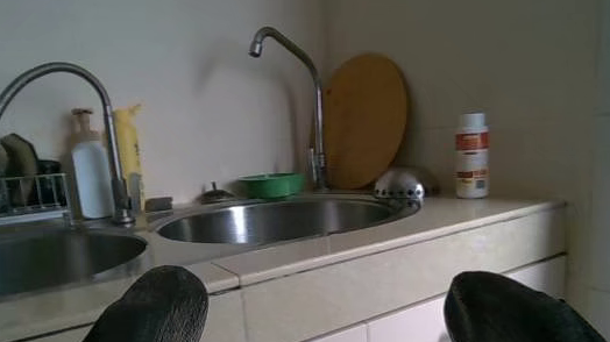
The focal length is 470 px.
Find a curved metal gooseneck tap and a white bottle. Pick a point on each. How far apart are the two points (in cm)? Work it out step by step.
Curved metal gooseneck tap: at (267, 31), depth ≈ 83.0 cm
White bottle: at (472, 140), depth ≈ 72.7 cm
Gap in the image plane ≈ 38.6 cm
Depth gap = 83.0 − 72.7 = 10.3 cm
Total distance = √(gap in the image plane² + depth gap²) = √(38.6² + 10.3²) = 40.0 cm
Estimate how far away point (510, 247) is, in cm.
61.1
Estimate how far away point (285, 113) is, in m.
1.068
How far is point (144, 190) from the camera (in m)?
0.918
